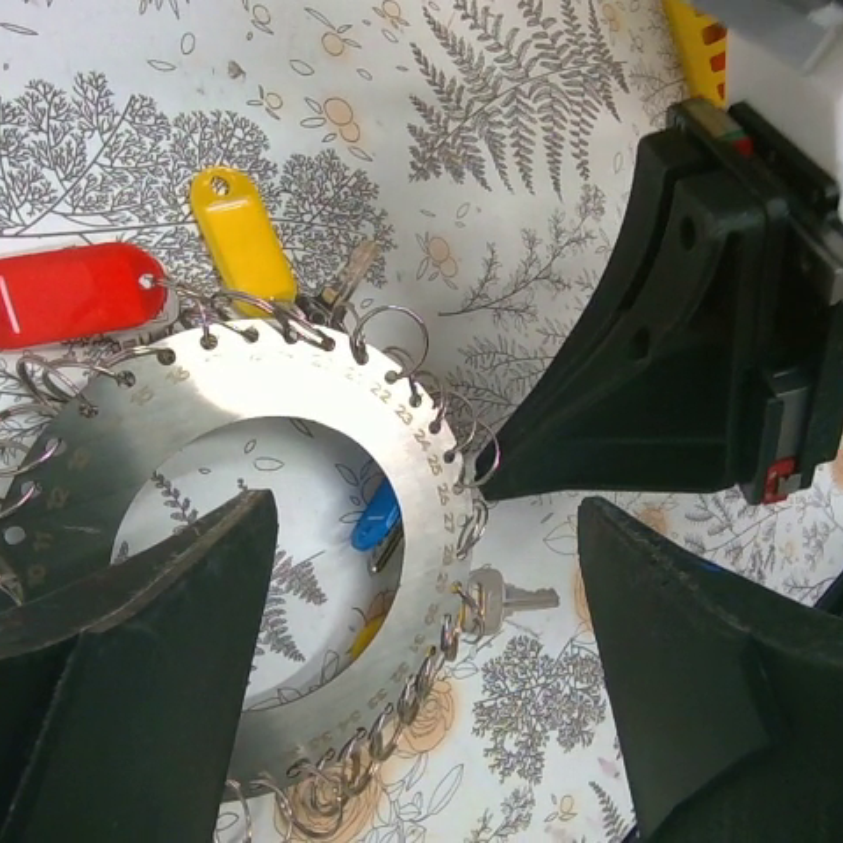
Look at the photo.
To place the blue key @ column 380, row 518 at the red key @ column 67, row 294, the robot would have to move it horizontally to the left in the image.
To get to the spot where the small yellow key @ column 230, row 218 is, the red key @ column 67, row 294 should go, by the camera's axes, 0.030 metres to the right, 0.030 metres up and 0.038 metres forward.
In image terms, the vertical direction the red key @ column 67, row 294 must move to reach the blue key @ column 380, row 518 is down.
